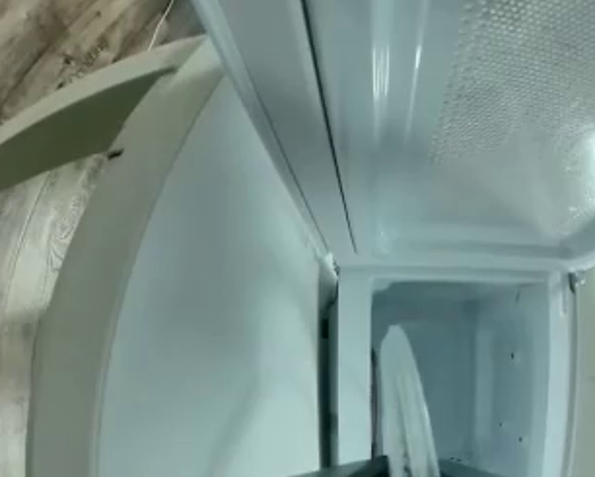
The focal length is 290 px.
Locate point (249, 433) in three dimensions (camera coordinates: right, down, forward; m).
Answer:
(-0.029, 0.092, 0.128)

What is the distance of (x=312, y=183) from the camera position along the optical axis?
0.148 metres

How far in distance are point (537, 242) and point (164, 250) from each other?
9.10 inches

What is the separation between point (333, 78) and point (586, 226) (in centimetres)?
18.6

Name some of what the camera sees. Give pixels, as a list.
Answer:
- turntable plate [407,437]

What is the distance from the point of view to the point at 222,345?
128mm

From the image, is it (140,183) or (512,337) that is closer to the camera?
(140,183)

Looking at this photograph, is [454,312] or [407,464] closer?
[407,464]

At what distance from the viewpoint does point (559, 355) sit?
180mm

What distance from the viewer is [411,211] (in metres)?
0.169

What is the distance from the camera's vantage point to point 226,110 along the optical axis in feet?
0.393

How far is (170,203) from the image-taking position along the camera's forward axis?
0.303ft

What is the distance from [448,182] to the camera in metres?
0.138

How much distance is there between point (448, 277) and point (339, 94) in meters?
0.199

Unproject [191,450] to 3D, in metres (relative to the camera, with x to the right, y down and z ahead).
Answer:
(-0.048, 0.079, 0.100)

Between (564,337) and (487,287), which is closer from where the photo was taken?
(564,337)

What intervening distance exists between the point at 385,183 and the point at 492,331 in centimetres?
34.5

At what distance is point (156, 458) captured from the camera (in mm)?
83
